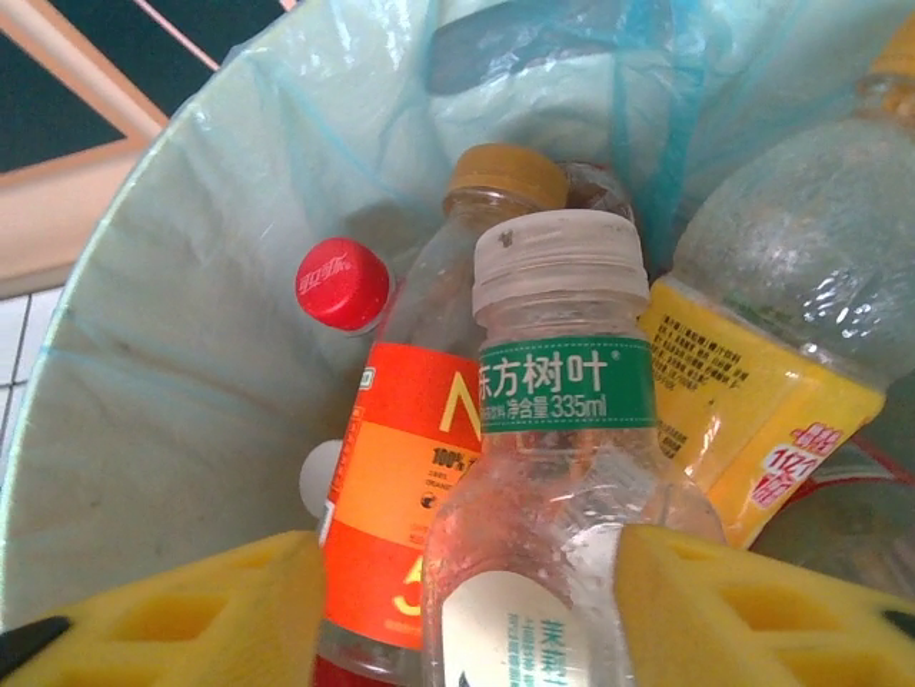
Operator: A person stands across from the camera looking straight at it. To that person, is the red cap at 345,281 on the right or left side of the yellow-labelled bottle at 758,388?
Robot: right
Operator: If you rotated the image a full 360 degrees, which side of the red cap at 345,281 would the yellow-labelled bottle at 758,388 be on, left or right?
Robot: right
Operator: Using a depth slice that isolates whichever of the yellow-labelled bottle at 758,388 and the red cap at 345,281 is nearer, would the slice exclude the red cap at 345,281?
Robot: yes
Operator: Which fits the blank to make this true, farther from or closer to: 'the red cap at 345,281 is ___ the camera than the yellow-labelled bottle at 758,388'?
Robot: farther from
